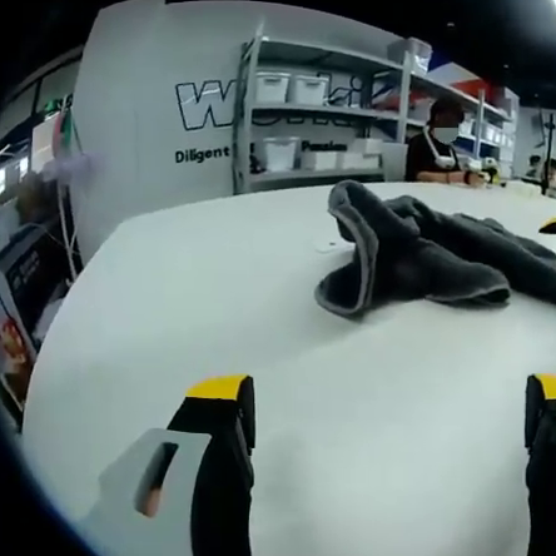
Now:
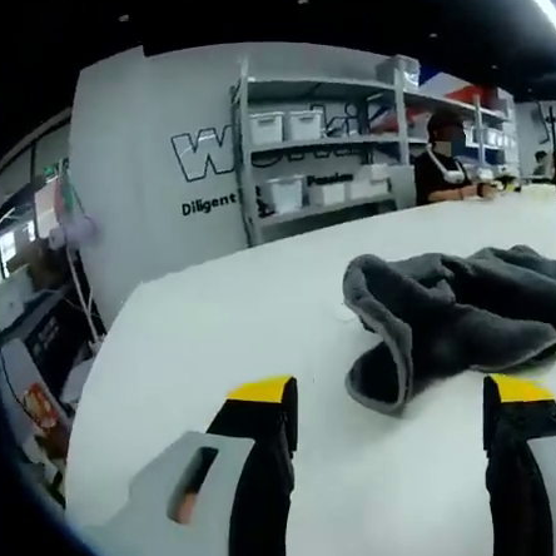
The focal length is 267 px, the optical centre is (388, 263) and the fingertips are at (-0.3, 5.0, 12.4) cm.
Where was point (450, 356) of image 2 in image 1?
[409, 280]
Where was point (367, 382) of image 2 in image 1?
[333, 292]
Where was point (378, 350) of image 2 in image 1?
[347, 268]
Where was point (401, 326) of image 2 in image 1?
[370, 231]
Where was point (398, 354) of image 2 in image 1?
[364, 255]
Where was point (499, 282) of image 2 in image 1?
[460, 230]
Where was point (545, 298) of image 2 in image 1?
[502, 253]
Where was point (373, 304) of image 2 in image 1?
[351, 210]
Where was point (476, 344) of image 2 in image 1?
[433, 273]
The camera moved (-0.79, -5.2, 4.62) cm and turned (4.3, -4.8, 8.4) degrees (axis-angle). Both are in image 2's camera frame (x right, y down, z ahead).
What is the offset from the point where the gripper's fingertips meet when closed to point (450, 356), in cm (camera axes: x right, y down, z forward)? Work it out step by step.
Same point in image 1: (409, 280)
Lens distortion: too large to triangulate
Depth ~ 23.5 cm
Right of the camera ~ 5.8 cm
Down from the camera ~ 8.7 cm
Offset = (right, down, depth) - fingertips = (5.8, 8.7, 23.5) - (-0.3, 5.0, 12.4) = (6.1, 3.7, 11.1) cm
Would closing now pinch that exact spot? no
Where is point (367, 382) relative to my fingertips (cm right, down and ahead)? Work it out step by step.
Same point in image 1: (333, 292)
Lens distortion: too large to triangulate
Depth ~ 22.5 cm
Right of the camera ~ -1.9 cm
Down from the camera ~ 10.8 cm
Offset = (right, down, depth) - fingertips = (-1.9, 10.8, 22.5) - (-0.3, 5.0, 12.4) = (-1.6, 5.8, 10.1) cm
Would closing now pinch that exact spot? no
